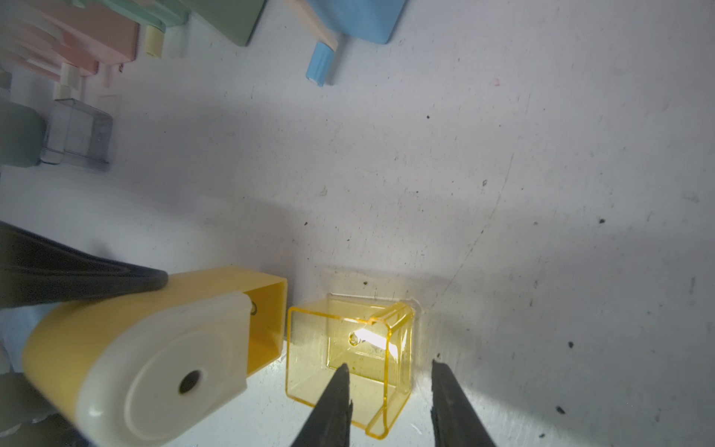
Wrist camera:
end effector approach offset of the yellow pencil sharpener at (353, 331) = 4.1 cm.
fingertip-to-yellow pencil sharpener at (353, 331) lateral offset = 1.3 cm to the left.
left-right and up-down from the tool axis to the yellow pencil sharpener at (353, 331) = 1.3 cm to the left, then 2.5 cm down.
